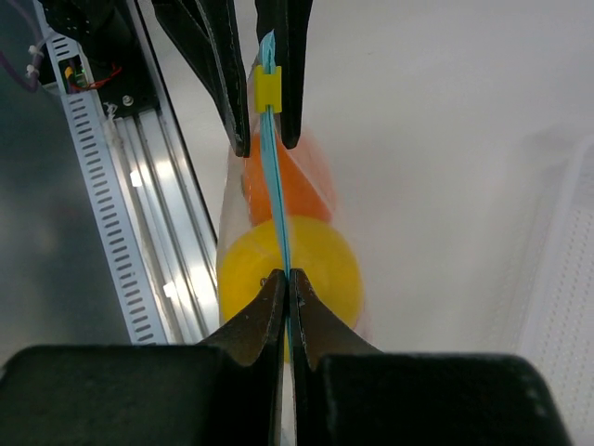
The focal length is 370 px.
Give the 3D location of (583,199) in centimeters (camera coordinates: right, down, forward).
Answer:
(35.7, -3.3, 44.7)

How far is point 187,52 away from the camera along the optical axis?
0.495 ft

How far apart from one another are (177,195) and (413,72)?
1.159 feet

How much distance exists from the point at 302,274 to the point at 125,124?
431 mm

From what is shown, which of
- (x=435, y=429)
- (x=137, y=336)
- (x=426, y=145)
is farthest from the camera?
(x=426, y=145)

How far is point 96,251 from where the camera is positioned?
442 mm

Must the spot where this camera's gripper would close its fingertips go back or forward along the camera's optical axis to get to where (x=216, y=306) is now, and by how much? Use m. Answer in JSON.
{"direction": "forward", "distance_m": 0.284}

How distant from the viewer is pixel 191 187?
0.458 metres

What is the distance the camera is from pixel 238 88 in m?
0.130

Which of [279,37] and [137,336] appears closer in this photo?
[279,37]

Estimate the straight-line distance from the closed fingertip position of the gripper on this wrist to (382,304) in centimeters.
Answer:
31.6

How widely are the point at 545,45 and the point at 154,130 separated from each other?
54.8 centimetres

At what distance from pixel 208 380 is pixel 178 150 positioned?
47.1 centimetres

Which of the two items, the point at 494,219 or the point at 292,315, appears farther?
the point at 494,219

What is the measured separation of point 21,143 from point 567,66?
2.426 ft

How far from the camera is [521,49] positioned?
1.639ft

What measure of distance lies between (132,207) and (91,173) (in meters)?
0.072

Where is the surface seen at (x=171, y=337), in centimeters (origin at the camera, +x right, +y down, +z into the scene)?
(-14.7, 13.1, 42.4)

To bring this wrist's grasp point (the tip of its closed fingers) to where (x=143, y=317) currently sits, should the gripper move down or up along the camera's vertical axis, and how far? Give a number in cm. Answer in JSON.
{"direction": "down", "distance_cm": 8.8}

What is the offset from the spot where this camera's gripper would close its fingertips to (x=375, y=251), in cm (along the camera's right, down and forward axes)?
(10.0, 1.1, 29.9)

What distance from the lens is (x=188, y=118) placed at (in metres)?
0.475

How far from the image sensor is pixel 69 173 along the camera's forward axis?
45.9 centimetres

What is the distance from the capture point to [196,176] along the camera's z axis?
0.462 metres

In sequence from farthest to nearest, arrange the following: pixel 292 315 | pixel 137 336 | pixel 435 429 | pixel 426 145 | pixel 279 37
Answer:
pixel 426 145
pixel 137 336
pixel 279 37
pixel 292 315
pixel 435 429

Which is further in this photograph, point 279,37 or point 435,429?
point 279,37

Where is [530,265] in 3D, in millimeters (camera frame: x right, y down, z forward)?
(288, 48, 444)

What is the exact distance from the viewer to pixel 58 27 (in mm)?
396
